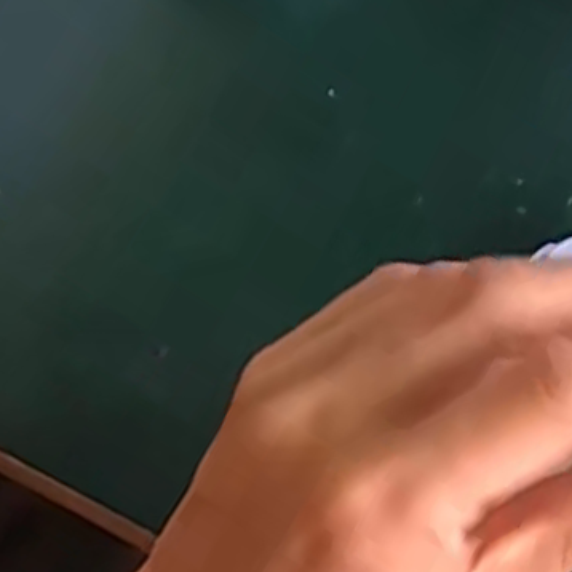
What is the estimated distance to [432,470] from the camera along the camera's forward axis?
0.183 m

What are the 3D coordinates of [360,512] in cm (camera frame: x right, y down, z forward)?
(1.3, 3.9, 18.4)

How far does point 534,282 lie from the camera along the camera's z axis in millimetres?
199

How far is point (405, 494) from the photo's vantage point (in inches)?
7.21

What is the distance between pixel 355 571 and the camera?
18.6 cm

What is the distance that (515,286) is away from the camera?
198mm

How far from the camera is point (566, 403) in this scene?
18.1 cm

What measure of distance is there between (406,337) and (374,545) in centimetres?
3.9

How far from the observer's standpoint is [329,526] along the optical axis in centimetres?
18.6

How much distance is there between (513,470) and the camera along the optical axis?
18.4cm

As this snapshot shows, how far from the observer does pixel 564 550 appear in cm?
21.3

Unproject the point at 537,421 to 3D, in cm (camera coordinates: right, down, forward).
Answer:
(4.4, 2.4, 18.1)

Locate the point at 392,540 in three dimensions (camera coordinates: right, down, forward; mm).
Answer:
(19, 44, 184)
